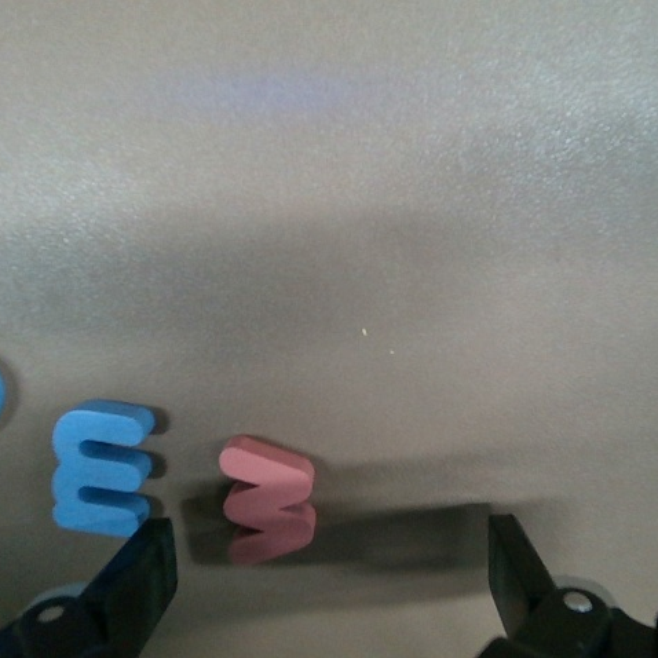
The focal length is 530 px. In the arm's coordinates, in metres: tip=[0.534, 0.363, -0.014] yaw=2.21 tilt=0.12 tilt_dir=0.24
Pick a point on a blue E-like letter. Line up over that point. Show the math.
Blue E-like letter: at (101, 465)
Spot straight below the gripper: (332, 523)
Offset right in the image ≈ -0.060 m
Offset up in the image ≈ 0.028 m
Image right, in the arm's axes = (cos(yaw), sin(yaw)) = (cos(2.21), sin(2.21)) = (-0.597, 0.803)
Image up, in the arm's axes = (-sin(yaw), cos(yaw)) = (-0.803, -0.597)
Move = offset right × image right + offset up × image up = -0.060 × (-0.597, 0.803) + 0.028 × (-0.803, -0.597) = (0.013, -0.065) m
New position = tip + move = (0.534, 0.363) + (0.013, -0.065) = (0.547, 0.298) m
Length of the move = √(0.013² + (-0.065)²) = 0.066 m
Lined up already (within 0.02 m)? 0.066 ≥ 0.02, so no
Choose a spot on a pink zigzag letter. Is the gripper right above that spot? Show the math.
Pink zigzag letter: at (267, 496)
Spot straight below the gripper: (332, 523)
Offset right in the image ≈ -0.015 m
Offset up in the image ≈ 0.019 m
Image right, in the arm's axes = (cos(yaw), sin(yaw)) = (cos(2.21), sin(2.21)) = (-0.597, 0.803)
Image up, in the arm's axes = (-sin(yaw), cos(yaw)) = (-0.803, -0.597)
Move = offset right × image right + offset up × image up = -0.015 × (-0.597, 0.803) + 0.019 × (-0.803, -0.597) = (-0.006, -0.023) m
New position = tip + move = (0.534, 0.363) + (-0.006, -0.023) = (0.528, 0.340) m
Length of the move = √((-0.006)² + (-0.023)²) = 0.024 m
Lined up (within 0.02 m)? 0.024 ≥ 0.02, so no
